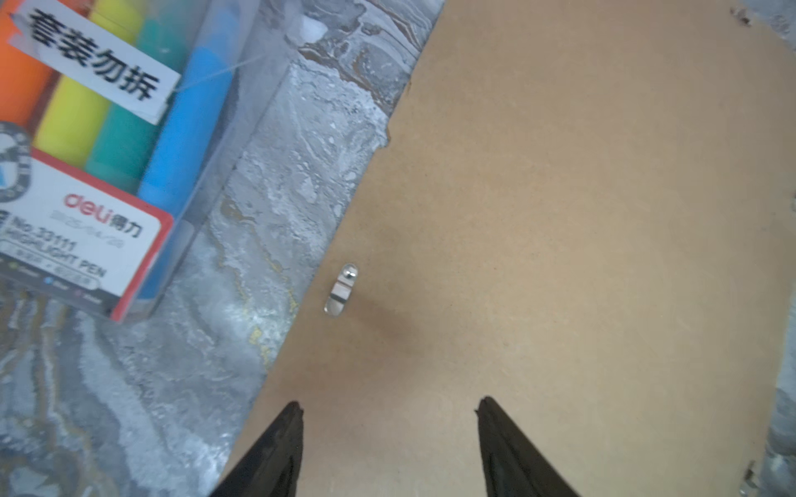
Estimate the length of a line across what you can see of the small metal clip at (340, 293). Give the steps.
Actual span ≈ 2.4 cm
Opposite edges: (330, 314), (354, 265)
Apparent span = √((354 - 330)² + (314 - 265)²) = 55 px
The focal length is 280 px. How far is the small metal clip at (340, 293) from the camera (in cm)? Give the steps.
Distance from the camera = focal length · actual span / apparent span = 280 · 2.4 / 55 = 12.2 cm
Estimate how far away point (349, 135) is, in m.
0.14
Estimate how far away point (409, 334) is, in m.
0.14
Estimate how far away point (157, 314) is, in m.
0.11
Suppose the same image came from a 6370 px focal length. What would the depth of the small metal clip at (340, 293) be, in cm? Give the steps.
Distance from the camera = focal length · actual span / apparent span = 6370 · 2.4 / 55 = 278.0 cm
